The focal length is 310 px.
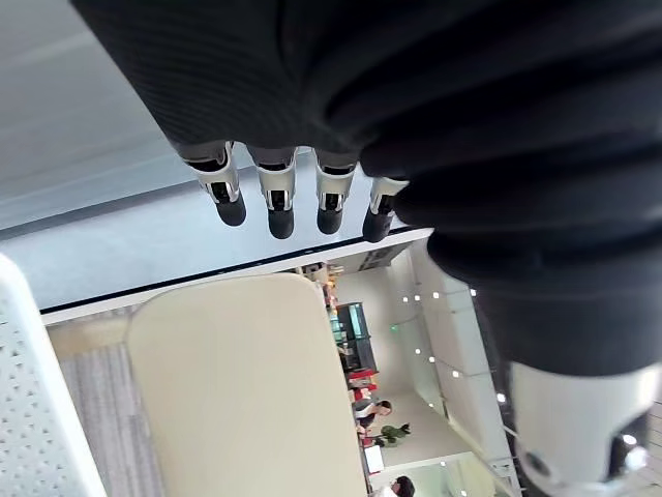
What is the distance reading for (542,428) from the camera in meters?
0.08

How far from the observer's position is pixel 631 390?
0.200ft

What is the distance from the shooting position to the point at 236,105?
2.86 inches

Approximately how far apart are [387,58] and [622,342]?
66 mm

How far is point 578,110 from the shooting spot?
43mm

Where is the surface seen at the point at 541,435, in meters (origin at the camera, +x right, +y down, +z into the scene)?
(0.050, 0.043, 0.076)

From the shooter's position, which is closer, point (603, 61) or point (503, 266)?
point (603, 61)

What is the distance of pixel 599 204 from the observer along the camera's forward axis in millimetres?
49

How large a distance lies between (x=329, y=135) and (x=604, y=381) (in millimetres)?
79

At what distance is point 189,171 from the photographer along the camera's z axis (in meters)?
0.45

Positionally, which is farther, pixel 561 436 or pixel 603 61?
pixel 561 436

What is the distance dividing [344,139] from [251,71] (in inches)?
0.89

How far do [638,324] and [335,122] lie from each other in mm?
69

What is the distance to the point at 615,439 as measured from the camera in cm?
6.6

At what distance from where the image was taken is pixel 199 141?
8.8 cm

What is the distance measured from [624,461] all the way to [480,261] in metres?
0.06

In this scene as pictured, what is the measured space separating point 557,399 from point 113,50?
11.7 cm

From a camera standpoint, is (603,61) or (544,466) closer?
(603,61)

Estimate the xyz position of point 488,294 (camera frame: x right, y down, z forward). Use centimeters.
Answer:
(3.4, 0.8, 7.0)

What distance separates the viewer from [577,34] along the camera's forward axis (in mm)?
39

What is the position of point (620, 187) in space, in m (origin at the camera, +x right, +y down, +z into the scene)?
(0.043, -0.011, 0.048)
